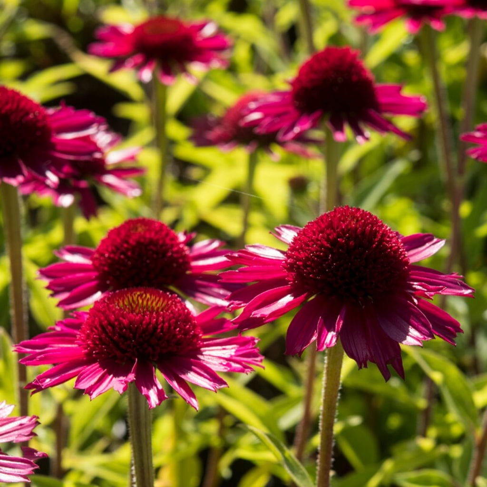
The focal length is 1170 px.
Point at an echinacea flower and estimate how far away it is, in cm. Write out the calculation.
Position in the image: (346, 288)
Edges: (224, 272), (471, 294)
Size in pixels = √((471 - 224)² + (294 - 272)²) = 248 px
Physical size ≈ 8.0 cm
Distance = focal length · physical size / size in pixels = 1170 · 8.0 / 248 = 37.7 cm
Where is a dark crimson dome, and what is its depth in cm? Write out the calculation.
Position in the image: (347, 256)
Edges: (286, 254), (407, 258)
Size in pixels = √((407 - 286)² + (258 - 254)²) = 121 px
Physical size ≈ 3.9 cm
Distance = focal length · physical size / size in pixels = 1170 · 3.9 / 121 = 37.7 cm
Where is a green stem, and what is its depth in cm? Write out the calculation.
Position in the image: (443, 136)
Edges: (426, 24), (451, 264)
Size in pixels = √((451 - 426)² + (264 - 24)²) = 241 px
Physical size ≈ 11.6 cm
Distance = focal length · physical size / size in pixels = 1170 · 11.6 / 241 = 56.3 cm
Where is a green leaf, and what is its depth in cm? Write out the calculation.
Position in the image: (448, 384)
Edges: (415, 346), (478, 424)
Size in pixels = √((478 - 415)² + (424 - 346)²) = 100 px
Physical size ≈ 4.2 cm
Distance = focal length · physical size / size in pixels = 1170 · 4.2 / 100 = 49.1 cm
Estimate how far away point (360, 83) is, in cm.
49.5
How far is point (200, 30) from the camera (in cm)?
61.7
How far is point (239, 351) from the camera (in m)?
0.384
